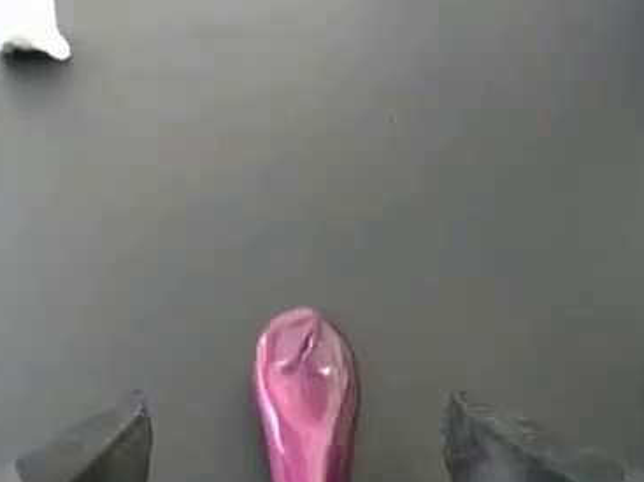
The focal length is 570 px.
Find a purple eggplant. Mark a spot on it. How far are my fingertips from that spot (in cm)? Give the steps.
Where the fingertips would meet: pixel (300, 416), depth ~ 11.0 cm
Purple eggplant: pixel (306, 433), depth ~ 11.5 cm
Ahead = object depth - fingertip depth = 11.5 - 11.0 = 0.5 cm
Right of the fingertips ~ 0.2 cm
Down from the fingertips ~ 0.4 cm
Distance = sqrt(ahead**2 + right**2 + down**2) = sqrt(0.5**2 + 0.2**2 + 0.4**2) = 0.7 cm
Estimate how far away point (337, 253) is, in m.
0.17
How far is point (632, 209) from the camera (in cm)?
17.0
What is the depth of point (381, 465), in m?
0.13
